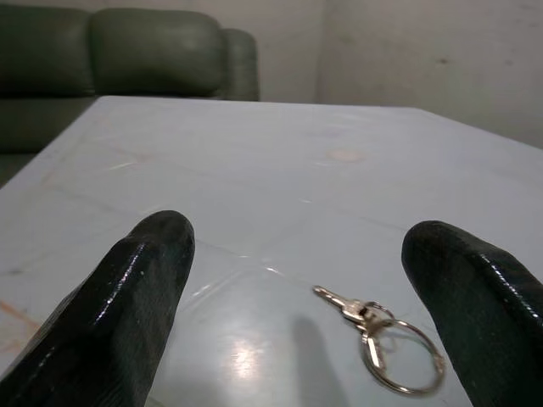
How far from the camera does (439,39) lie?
0.97m

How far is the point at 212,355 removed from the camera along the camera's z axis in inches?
6.82

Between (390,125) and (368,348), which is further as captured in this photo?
(390,125)

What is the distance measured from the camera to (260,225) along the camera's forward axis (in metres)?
0.30

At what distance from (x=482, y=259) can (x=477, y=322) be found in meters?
0.01

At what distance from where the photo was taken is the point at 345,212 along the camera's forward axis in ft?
1.09

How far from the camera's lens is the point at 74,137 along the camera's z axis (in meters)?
0.47

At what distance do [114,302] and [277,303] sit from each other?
0.528ft

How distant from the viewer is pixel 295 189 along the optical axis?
0.37m

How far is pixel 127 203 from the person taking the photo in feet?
1.02

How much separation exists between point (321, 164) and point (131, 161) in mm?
234

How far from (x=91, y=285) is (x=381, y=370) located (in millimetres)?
158

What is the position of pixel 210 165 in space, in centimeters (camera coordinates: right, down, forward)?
(-8.0, -4.1, 41.4)

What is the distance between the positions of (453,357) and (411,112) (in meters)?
0.85

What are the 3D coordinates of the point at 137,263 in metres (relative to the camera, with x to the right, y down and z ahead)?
(-0.028, 0.013, 0.069)

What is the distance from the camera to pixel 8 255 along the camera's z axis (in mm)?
230

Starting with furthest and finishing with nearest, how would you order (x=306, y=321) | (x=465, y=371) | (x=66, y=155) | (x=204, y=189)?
(x=66, y=155), (x=204, y=189), (x=306, y=321), (x=465, y=371)

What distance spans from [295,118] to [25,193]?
1.710ft

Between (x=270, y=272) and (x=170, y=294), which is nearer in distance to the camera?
(x=170, y=294)

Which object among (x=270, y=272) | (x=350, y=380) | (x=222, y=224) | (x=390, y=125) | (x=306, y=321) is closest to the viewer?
(x=350, y=380)

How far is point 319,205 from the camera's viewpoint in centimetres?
34.1

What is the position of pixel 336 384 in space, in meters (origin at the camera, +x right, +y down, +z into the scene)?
(0.029, 0.089, 0.165)
